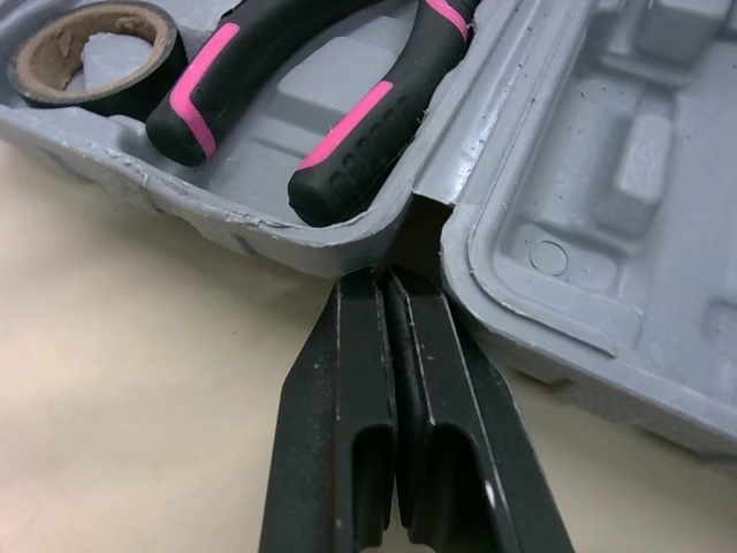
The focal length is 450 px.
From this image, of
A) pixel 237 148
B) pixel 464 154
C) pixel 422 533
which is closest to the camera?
pixel 422 533

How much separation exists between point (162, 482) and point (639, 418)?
8.6 centimetres

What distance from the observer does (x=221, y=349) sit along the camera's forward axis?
9.8 cm

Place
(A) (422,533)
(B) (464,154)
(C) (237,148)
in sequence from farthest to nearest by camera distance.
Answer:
(C) (237,148) > (B) (464,154) > (A) (422,533)

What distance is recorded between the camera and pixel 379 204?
8.0cm

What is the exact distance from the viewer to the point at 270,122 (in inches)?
4.48

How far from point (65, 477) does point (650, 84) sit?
16.1cm

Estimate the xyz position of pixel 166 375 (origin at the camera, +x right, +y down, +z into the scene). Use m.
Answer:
(-0.044, 0.022, 0.098)

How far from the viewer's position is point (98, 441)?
9.3 cm

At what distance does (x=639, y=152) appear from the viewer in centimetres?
10.2

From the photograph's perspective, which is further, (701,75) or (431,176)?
(701,75)

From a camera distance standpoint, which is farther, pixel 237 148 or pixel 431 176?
pixel 237 148

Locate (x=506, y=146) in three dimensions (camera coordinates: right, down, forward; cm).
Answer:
(2.5, -2.4, 8.3)

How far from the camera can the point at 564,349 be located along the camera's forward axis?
0.07m

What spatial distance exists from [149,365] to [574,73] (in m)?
0.12

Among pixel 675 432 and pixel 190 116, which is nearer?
pixel 675 432

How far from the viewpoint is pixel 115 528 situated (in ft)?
0.28

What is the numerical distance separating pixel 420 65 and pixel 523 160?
0.03m

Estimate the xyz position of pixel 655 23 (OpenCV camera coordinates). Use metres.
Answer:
(0.069, -0.061, 0.108)

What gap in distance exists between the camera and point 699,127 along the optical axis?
0.352 ft

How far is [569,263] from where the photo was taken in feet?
0.31

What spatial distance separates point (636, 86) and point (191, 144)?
10.8cm

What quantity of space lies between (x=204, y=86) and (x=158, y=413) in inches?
2.79
